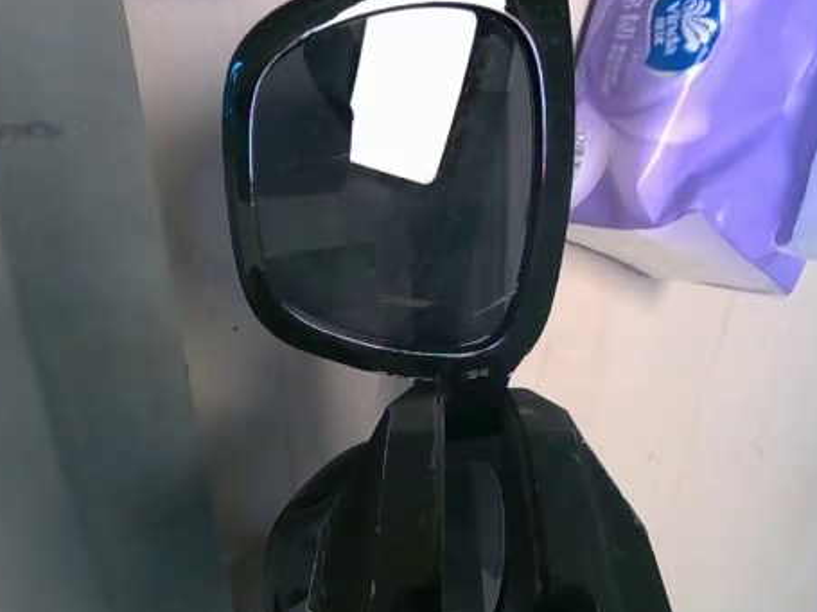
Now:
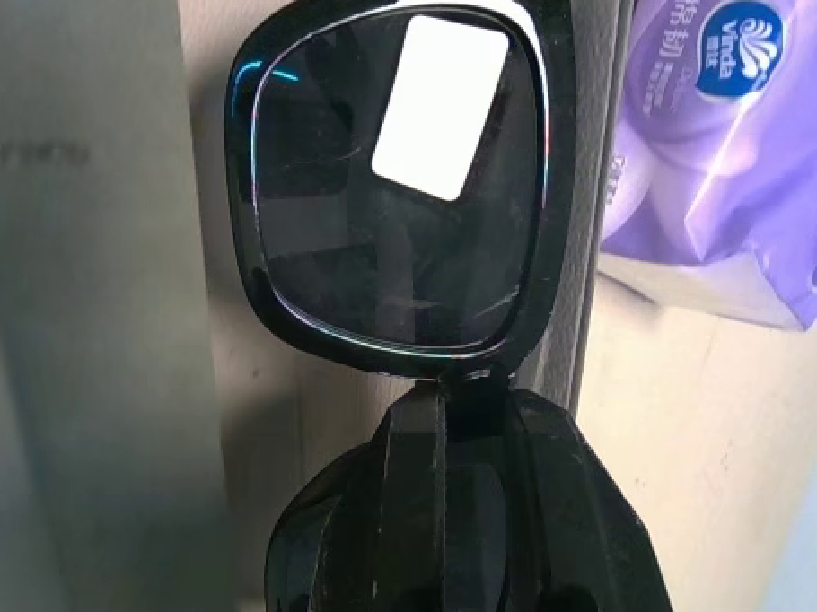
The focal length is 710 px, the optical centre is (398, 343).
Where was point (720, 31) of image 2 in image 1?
[666, 11]
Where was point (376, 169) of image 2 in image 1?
moved
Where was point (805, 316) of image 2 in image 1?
[784, 279]
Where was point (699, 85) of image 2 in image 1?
[648, 62]
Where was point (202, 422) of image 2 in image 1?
[168, 349]
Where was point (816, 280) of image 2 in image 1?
[779, 240]
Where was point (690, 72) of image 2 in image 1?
[641, 51]
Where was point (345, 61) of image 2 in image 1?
moved
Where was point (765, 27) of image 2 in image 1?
[705, 5]
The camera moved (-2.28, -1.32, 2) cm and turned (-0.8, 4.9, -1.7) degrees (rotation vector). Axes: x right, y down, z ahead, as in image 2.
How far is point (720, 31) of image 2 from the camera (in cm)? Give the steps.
In image 1: (666, 11)
Lens distortion: small
With the camera's turn undone = (666, 11) rotated by (0.8, -4.9, 1.7) degrees = (610, 16)
Disparity in x = 610 - 720 = -110 px
Pixels from centre = 610 - 398 = 212 px
Depth = (focal length * move right - pixels from centre * move ahead) / disparity = (710 * (-2.28) - 212 * 2) / (-110) = (-1618.8 - 424) / (-110) = -2042.8 / (-110) = 18.6 cm
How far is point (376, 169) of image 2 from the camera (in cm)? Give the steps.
In image 1: it moved, so can't triangulate
Estimated depth: about 10.2 cm
